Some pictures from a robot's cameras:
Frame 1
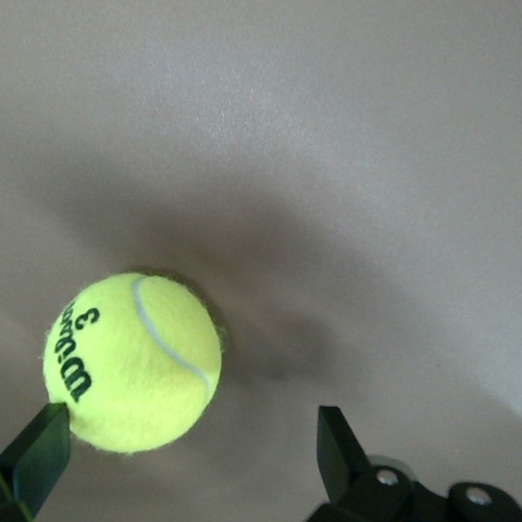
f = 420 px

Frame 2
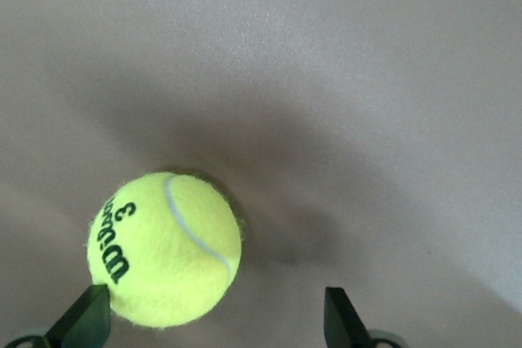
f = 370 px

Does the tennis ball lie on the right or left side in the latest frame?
Left
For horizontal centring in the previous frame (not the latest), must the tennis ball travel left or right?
Right
